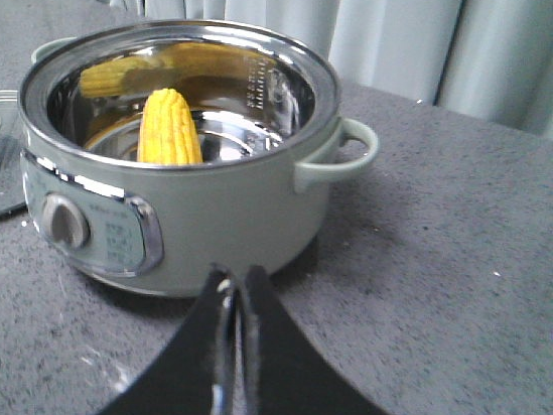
### I'm curious how wide the pot at (232, 209) is.
0.237m

### If I'm looking through this camera, how far away is the yellow corn at (168, 129)?
0.389m

### Let me know the depth of the pot at (232, 209).
0.301m

